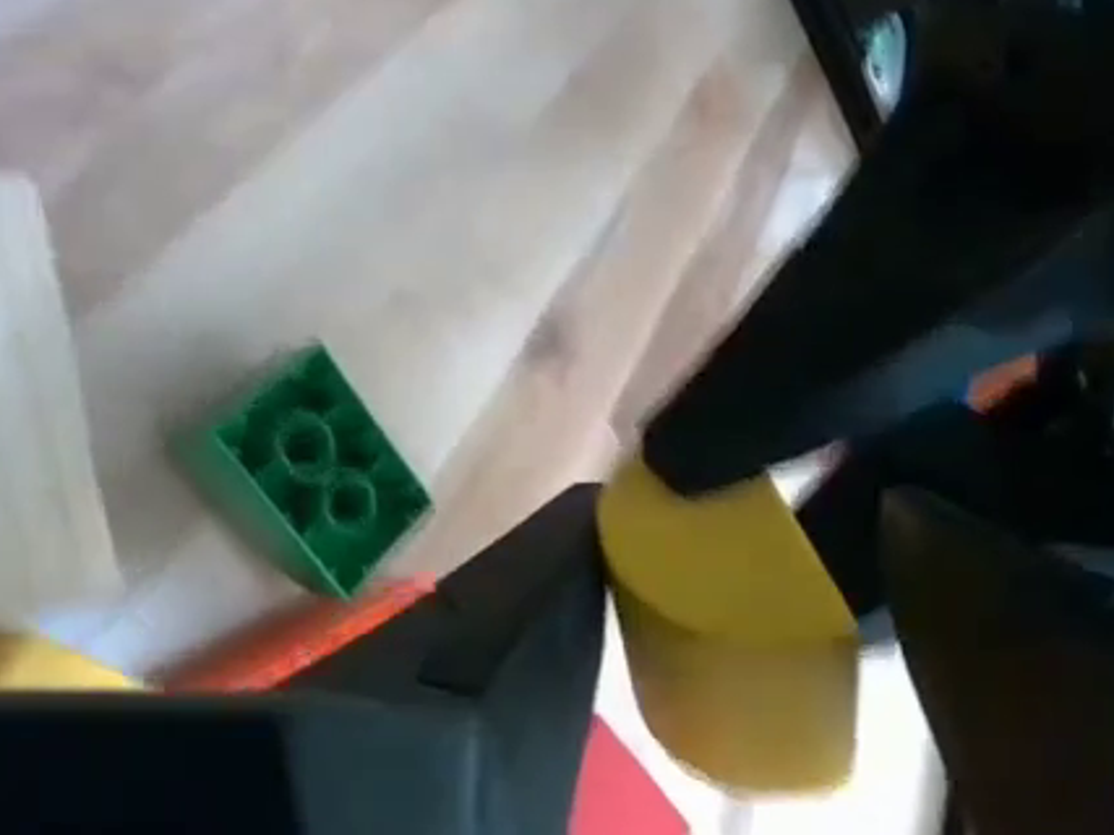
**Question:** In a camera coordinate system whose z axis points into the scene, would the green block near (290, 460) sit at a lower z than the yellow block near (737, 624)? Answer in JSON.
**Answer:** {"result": "no"}

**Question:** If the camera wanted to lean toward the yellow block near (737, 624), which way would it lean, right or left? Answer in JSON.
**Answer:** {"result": "right"}

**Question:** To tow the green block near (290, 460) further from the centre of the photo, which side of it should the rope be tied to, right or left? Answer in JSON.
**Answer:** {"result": "left"}

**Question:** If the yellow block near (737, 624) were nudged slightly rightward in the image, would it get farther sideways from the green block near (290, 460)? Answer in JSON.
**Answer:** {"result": "yes"}

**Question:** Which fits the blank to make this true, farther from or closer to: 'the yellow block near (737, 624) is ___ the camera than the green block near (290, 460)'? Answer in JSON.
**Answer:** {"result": "closer to"}

